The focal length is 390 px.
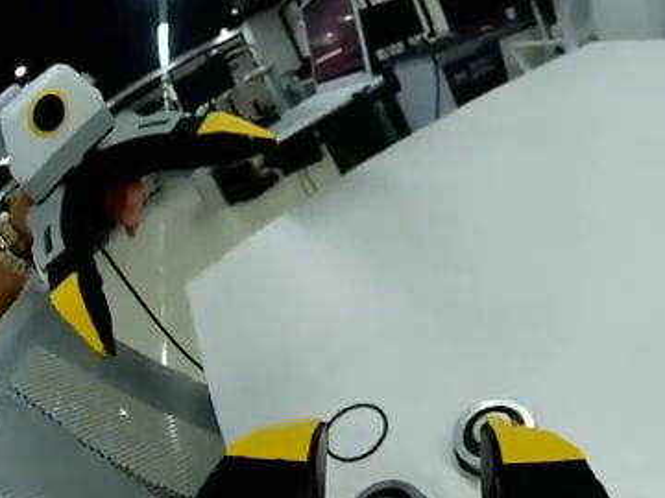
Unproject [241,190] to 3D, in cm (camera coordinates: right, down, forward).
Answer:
(-92.8, -56.7, 382.5)

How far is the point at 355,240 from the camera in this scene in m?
0.439

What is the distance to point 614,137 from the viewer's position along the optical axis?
0.365 metres

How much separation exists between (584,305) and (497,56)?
222.9 cm

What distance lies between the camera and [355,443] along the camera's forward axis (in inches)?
8.72

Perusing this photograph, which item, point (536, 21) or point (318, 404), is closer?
point (318, 404)

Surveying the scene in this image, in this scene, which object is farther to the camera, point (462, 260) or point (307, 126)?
point (307, 126)

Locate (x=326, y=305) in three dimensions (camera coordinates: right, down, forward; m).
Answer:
(-0.007, 0.052, 0.361)

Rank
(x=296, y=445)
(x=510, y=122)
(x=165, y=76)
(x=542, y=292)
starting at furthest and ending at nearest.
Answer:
1. (x=165, y=76)
2. (x=510, y=122)
3. (x=542, y=292)
4. (x=296, y=445)

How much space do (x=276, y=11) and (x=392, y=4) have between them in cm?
309.8

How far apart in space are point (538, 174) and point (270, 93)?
4.579m

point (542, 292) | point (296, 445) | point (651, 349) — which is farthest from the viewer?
point (542, 292)

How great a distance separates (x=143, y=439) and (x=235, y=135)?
24.8 cm

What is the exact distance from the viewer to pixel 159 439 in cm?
27.7

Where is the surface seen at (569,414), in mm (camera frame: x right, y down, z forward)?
(121, 91, 166)

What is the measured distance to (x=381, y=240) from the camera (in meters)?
0.414

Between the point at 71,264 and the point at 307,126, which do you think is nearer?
the point at 71,264

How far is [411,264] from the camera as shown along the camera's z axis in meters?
0.353

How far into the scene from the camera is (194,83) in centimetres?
326.9

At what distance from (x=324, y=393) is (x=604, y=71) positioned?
0.768m

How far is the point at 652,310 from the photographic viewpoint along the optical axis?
0.181 meters

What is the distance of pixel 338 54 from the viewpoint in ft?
2.426

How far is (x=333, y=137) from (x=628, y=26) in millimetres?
2111
